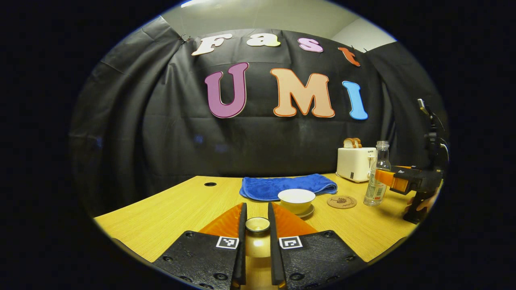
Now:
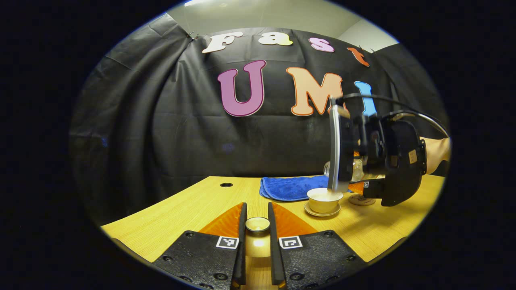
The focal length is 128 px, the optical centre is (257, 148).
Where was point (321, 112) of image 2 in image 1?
[304, 112]
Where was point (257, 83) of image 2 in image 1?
[240, 86]
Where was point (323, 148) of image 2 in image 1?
[307, 149]
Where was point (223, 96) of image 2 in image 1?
[209, 98]
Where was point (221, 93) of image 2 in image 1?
[208, 95]
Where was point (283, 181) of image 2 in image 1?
[263, 182]
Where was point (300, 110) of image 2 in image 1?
[282, 111]
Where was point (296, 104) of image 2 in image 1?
[279, 105]
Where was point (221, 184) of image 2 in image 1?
[205, 183]
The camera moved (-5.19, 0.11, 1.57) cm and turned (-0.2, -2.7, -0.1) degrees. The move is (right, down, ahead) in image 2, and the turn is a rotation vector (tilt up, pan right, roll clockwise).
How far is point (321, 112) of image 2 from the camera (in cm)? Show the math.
Same point in image 1: (304, 112)
Lens distortion: too large to triangulate
Estimated depth ≈ 56.7 cm
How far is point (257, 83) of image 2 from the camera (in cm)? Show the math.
Same point in image 1: (240, 86)
Lens distortion: too large to triangulate
Estimated depth ≈ 50.0 cm
